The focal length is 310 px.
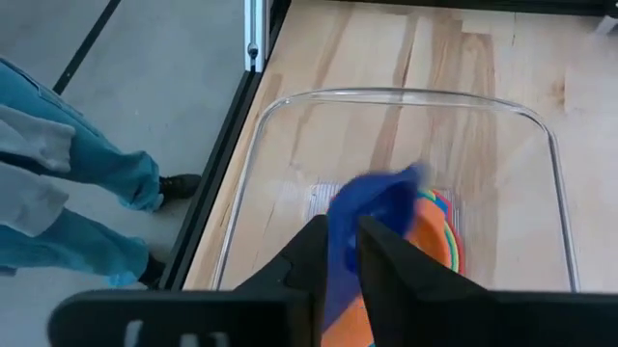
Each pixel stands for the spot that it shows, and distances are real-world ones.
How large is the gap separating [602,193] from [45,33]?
2058 mm

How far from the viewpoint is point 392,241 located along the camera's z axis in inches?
3.22

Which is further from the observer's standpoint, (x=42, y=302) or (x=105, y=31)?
(x=105, y=31)

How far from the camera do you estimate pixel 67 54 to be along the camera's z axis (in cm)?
139.4

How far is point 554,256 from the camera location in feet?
0.730

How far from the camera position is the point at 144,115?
1.213 m

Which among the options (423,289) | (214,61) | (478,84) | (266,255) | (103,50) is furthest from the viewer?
(103,50)

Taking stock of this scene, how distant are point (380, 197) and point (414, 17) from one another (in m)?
0.247

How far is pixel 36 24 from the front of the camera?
4.953 feet

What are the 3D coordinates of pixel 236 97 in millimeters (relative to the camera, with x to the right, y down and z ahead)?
(-81, -81, 327)

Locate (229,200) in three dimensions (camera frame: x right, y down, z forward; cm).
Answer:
(-7.6, 2.4, 28.4)

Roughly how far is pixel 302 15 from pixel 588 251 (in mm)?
346

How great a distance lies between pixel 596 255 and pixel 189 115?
47.16 inches

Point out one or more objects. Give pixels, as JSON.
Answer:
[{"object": "clear basket", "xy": [406, 94]}, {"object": "dark blue measuring cup", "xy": [350, 198]}]

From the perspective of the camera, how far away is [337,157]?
0.925 ft

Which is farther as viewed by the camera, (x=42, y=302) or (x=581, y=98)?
(x=42, y=302)

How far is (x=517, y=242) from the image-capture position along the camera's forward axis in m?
0.230

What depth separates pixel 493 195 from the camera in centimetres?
24.6
